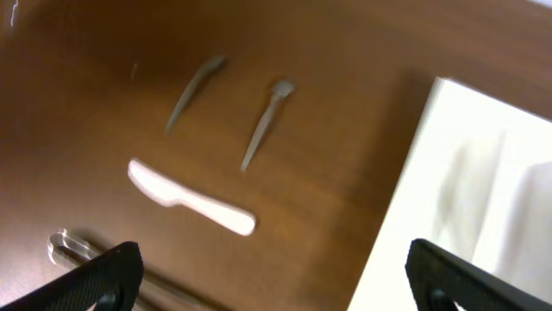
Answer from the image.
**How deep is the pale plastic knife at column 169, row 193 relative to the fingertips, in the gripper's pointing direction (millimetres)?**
It's 213 millimetres.

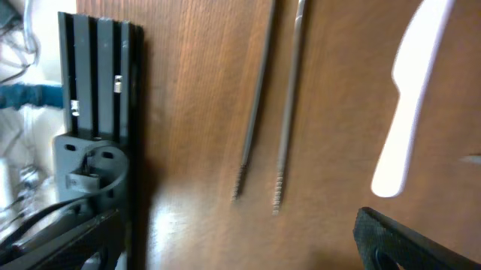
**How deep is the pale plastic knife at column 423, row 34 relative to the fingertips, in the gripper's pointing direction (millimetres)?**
It's 129 millimetres.

